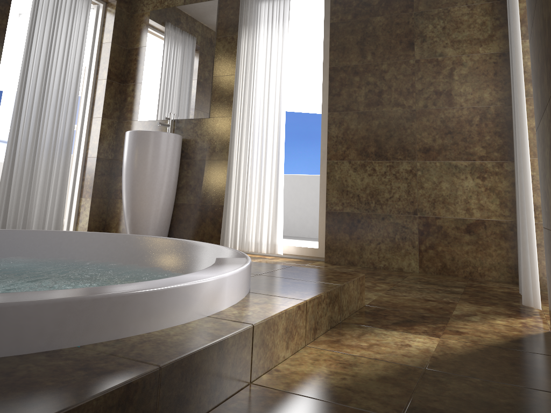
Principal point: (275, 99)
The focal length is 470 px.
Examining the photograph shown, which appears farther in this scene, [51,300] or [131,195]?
[131,195]

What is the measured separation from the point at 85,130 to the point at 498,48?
3.43 m

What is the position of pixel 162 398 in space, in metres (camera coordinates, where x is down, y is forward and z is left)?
(0.50, 0.78, 0.19)

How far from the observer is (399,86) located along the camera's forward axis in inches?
129

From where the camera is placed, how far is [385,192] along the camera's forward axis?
3170mm

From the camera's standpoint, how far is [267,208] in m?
3.49

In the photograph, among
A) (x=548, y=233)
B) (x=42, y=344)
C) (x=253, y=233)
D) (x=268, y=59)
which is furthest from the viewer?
(x=268, y=59)

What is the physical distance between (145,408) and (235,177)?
290 centimetres

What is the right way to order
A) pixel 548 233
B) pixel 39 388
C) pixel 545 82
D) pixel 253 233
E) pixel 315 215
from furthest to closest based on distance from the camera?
pixel 315 215 > pixel 253 233 > pixel 548 233 > pixel 545 82 > pixel 39 388

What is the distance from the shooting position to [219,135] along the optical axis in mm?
3840

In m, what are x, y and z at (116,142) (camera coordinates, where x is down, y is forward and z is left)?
(0.40, 4.31, 1.47)

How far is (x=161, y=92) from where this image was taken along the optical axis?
4196 millimetres

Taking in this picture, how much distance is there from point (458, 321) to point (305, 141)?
16679 millimetres

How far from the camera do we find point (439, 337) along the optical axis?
1501 millimetres

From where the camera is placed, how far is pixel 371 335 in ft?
4.86

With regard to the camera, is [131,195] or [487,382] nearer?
[487,382]

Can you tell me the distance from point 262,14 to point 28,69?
1852mm

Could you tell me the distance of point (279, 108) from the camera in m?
3.60

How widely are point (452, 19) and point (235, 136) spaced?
184 cm

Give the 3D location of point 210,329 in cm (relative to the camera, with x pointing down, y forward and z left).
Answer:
(50, 102, 14)

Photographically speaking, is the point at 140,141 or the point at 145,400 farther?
the point at 140,141

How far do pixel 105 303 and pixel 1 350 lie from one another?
180mm

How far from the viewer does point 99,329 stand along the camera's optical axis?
0.90m
